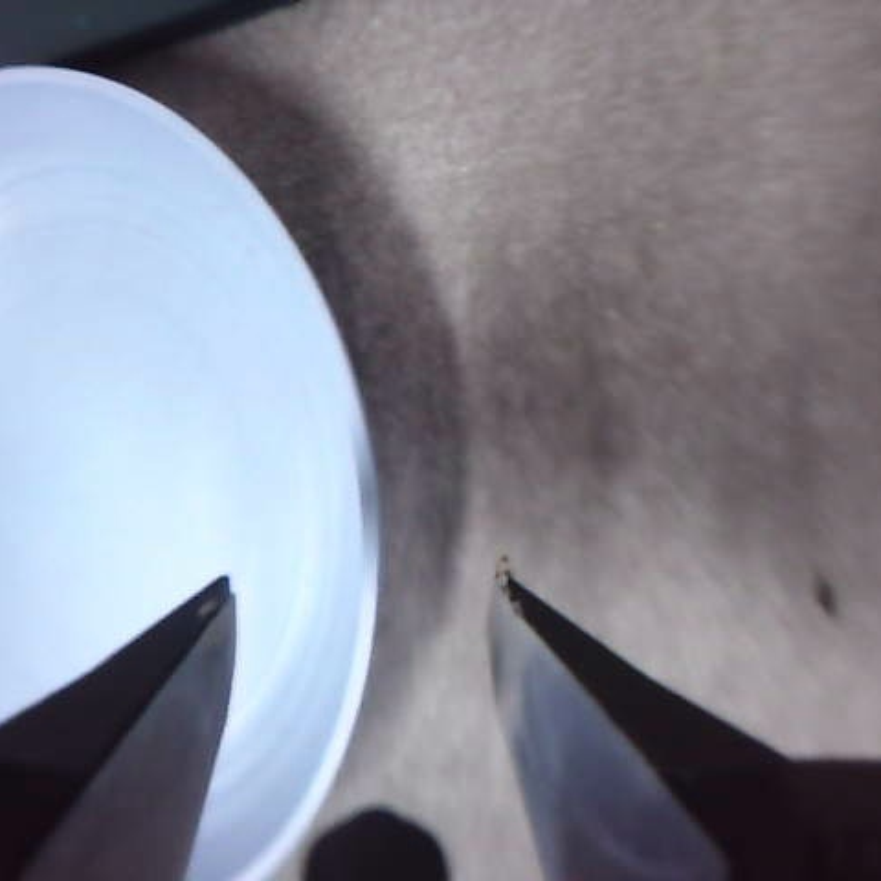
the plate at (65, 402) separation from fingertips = 13 cm.
